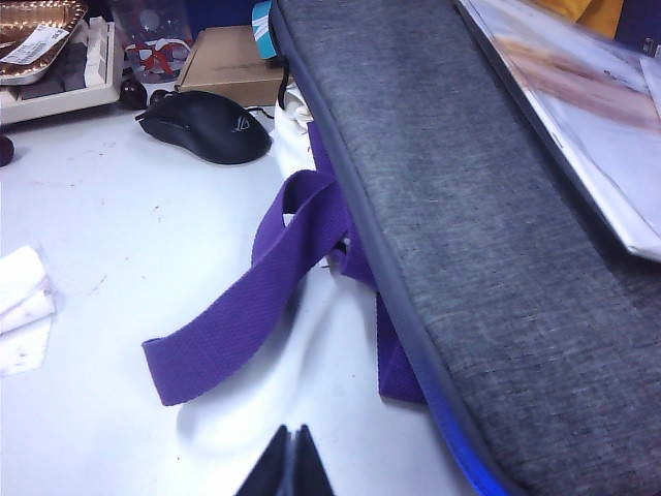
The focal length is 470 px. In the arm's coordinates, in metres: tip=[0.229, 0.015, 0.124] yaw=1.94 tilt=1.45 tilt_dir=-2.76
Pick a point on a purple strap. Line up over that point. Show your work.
Purple strap: at (257, 299)
Where the gripper would land: below the image
Error right in the image ≈ -0.038 m
Error up in the image ≈ 0.111 m
Image right, in the arm's axes = (cos(yaw), sin(yaw)) = (cos(1.94), sin(1.94)) = (-0.361, 0.933)
Image up, in the arm's axes = (-sin(yaw), cos(yaw)) = (-0.933, -0.361)
Move = error right × image right + error up × image up = -0.038 × (-0.361, 0.933) + 0.111 × (-0.933, -0.361) = (-0.090, -0.076) m
Goal = tip + move = (0.229, 0.015) + (-0.090, -0.076) = (0.139, -0.061) m
Length of the move = √((-0.090)² + (-0.076)²) = 0.118 m
Lined up before the move (within 0.02 m)? 0.118 ≥ 0.02, so no
